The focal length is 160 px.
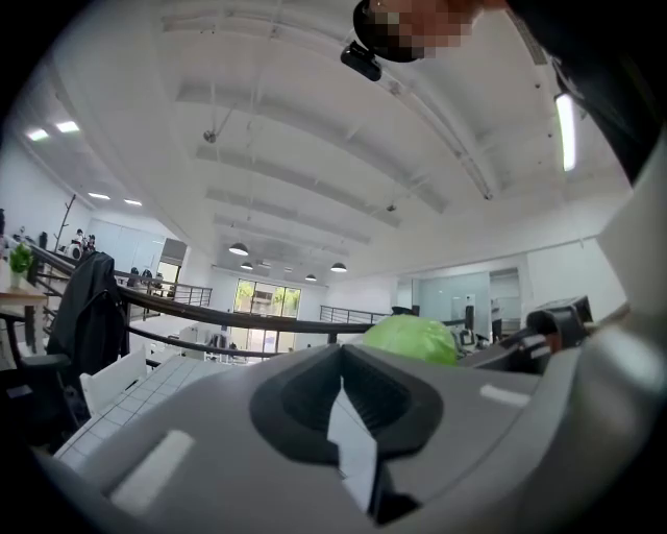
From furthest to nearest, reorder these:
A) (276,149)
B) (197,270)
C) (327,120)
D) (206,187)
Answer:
(197,270)
(206,187)
(276,149)
(327,120)

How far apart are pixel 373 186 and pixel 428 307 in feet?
14.29

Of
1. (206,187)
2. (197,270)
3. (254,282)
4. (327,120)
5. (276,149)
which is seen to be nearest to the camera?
(327,120)

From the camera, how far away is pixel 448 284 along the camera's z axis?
4.61 m

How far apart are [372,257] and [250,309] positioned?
463.3 centimetres

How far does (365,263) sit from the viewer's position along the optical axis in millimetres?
5395

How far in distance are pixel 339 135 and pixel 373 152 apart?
0.66 metres

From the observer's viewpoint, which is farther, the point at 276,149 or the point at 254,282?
the point at 254,282

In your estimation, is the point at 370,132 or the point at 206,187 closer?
the point at 370,132

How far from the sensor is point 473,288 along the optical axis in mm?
3928

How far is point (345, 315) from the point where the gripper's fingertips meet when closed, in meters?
5.54

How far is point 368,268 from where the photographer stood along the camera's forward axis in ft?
17.09

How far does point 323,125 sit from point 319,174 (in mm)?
1101

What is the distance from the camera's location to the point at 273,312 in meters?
5.34

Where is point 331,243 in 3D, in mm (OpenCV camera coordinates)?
(-135, -838, 5529)

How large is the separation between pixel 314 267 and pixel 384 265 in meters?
2.82

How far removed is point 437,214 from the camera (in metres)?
3.52

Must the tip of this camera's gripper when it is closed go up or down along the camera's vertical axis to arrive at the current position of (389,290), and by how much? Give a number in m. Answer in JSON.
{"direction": "down", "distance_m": 0.686}

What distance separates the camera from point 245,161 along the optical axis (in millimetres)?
2575

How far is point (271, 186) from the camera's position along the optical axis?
3244 millimetres

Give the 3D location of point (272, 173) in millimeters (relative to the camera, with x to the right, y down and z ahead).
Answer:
(-1302, -1929, 2839)

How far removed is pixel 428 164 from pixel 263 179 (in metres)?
3.35

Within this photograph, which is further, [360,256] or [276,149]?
[360,256]

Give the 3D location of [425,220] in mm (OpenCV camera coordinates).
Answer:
(2462, -1276, 3878)

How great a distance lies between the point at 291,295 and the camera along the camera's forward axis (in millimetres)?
5696

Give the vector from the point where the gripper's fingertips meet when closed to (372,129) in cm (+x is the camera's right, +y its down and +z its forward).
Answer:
(54.4, -211.7, 177.8)

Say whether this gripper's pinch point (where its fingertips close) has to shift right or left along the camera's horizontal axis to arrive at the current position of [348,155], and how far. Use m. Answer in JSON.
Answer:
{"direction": "right", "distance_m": 0.198}
